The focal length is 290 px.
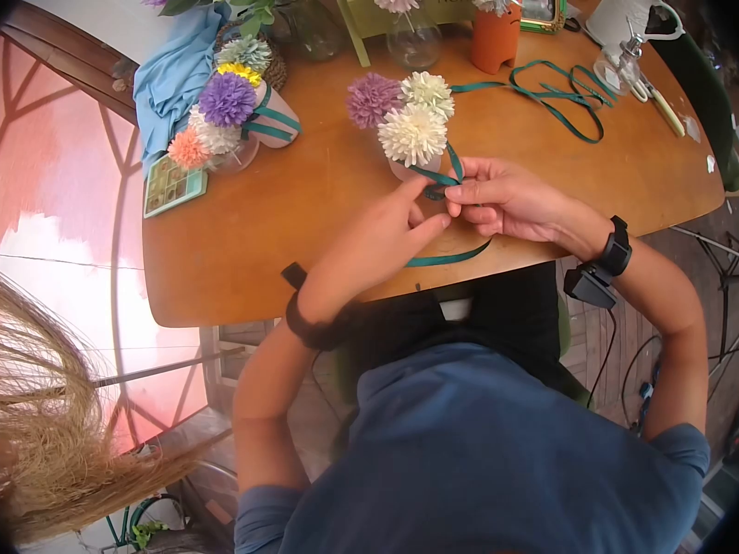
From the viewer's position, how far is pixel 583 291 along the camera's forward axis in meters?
0.240

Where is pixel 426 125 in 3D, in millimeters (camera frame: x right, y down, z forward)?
(51, -132, 221)

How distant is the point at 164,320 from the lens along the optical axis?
433mm

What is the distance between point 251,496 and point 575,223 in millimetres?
415

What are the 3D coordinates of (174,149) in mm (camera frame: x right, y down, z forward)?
(-261, -174, 290)

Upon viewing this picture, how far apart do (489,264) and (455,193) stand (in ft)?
0.366

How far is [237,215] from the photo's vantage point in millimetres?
397

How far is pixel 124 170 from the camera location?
0.760m

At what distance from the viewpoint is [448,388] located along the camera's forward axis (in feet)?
1.112

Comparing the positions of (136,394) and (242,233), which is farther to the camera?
(136,394)

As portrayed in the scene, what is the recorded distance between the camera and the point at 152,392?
2.936 feet

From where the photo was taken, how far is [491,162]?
256mm

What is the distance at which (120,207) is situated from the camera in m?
0.760

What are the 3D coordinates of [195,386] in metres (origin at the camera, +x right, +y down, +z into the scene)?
(-0.891, 0.566, 1.191)

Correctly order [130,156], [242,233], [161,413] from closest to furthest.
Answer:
[242,233] → [130,156] → [161,413]

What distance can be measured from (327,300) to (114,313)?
40.81 inches

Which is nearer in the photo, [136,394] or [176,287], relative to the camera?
[176,287]

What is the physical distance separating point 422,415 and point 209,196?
1.521ft

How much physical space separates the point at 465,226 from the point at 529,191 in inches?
4.03

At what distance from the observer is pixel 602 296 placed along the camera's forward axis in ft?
0.772

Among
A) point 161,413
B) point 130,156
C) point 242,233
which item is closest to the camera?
point 242,233

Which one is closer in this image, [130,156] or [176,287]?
[176,287]

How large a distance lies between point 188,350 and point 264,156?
4.110 ft
